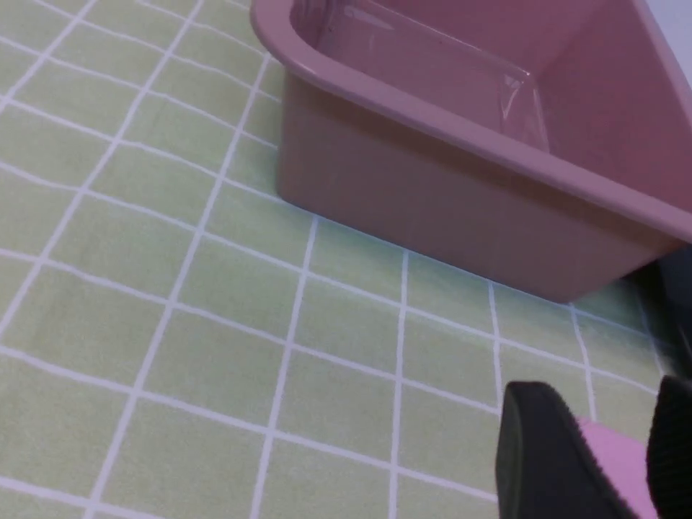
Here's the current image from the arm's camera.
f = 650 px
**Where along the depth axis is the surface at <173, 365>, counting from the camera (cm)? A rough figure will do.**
23cm or so.

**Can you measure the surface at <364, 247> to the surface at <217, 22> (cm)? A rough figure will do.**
It comes to 18cm.

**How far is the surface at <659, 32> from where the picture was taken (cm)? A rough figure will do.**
41cm.

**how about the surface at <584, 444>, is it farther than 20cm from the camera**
nope

